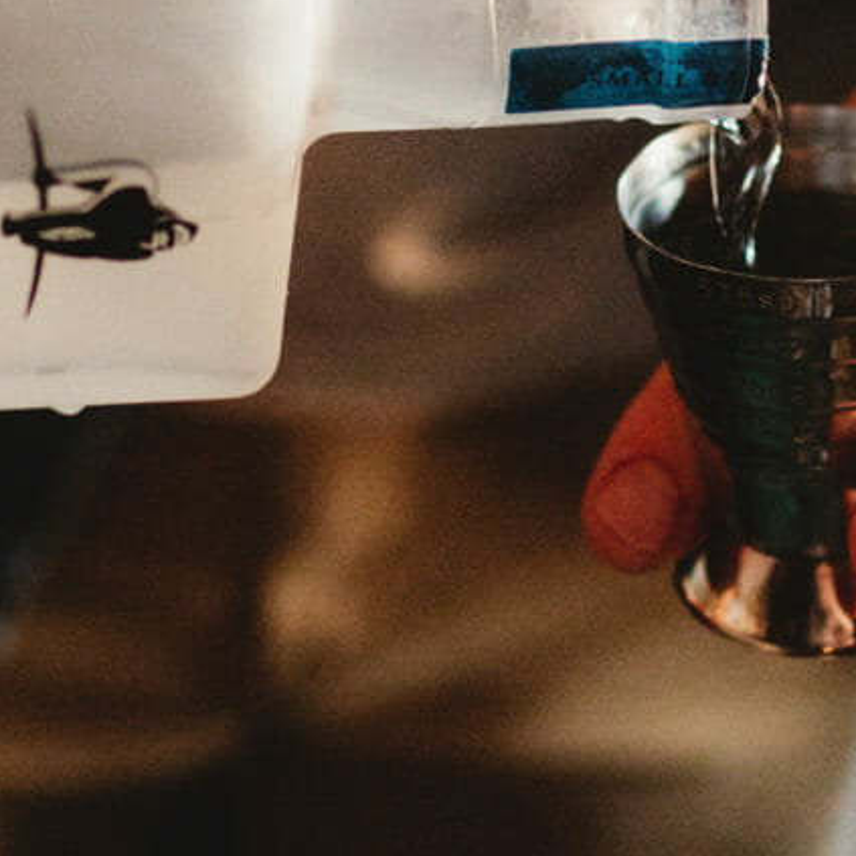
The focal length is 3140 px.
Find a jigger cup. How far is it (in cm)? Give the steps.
Position in the image: (804, 347)
Edges: (776, 650), (832, 112)
Size in pixels = √((832 - 776)² + (650 - 112)²) = 541 px
Physical size ≈ 6.3 cm
Depth = focal length × physical size / size in pixels = 3140 × 6.3 / 541 = 36.6 cm
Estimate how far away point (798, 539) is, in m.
0.379
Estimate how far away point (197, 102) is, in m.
0.337
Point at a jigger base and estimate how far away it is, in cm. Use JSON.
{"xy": [782, 600], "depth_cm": 38.5}
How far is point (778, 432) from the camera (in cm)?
35.9
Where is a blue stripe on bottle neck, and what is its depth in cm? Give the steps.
Position in the image: (636, 75)
Edges: (508, 81), (765, 67)
Size in pixels = √((765 - 508)² + (81 - 67)²) = 257 px
Physical size ≈ 2.8 cm
Depth = focal length × physical size / size in pixels = 3140 × 2.8 / 257 = 34.2 cm
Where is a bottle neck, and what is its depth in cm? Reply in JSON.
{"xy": [537, 3], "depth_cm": 34.6}
